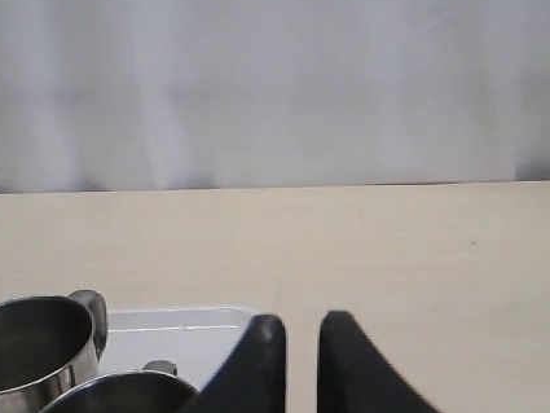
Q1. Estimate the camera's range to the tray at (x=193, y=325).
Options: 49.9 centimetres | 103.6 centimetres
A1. 49.9 centimetres

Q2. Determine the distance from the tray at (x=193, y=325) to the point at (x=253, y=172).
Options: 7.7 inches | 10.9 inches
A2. 10.9 inches

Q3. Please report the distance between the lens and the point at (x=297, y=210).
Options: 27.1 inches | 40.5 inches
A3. 27.1 inches

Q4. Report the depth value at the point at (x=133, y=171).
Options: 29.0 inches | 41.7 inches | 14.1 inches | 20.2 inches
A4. 29.0 inches

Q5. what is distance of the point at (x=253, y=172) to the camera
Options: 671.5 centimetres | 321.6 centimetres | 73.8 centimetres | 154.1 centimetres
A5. 73.8 centimetres

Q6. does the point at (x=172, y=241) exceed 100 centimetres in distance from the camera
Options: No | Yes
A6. No

